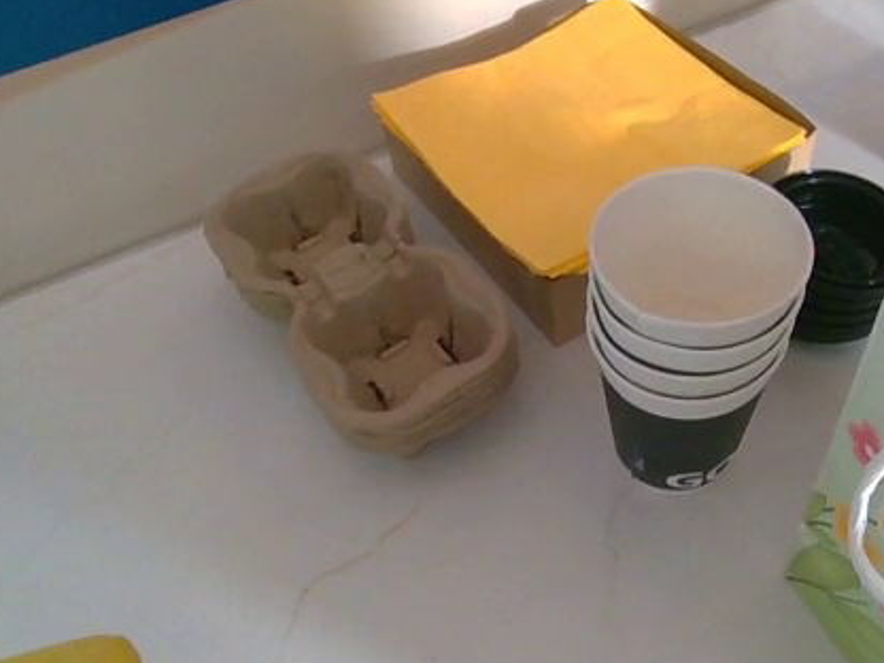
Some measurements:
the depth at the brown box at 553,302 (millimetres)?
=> 469 millimetres.
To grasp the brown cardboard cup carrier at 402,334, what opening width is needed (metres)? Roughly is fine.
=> 0.09 metres.
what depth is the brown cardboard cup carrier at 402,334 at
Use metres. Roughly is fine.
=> 0.47 metres.
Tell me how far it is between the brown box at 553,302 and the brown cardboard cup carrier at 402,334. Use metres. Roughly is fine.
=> 0.09 metres.
